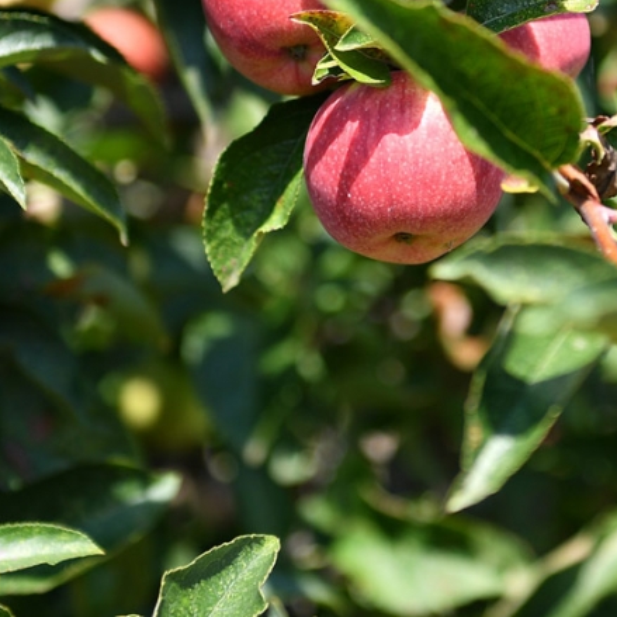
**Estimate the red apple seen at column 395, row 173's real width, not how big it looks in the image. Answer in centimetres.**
approximately 7.0 centimetres

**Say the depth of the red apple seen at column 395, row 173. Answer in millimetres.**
approximately 645 millimetres

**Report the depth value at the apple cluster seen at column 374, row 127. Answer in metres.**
approximately 0.649 metres

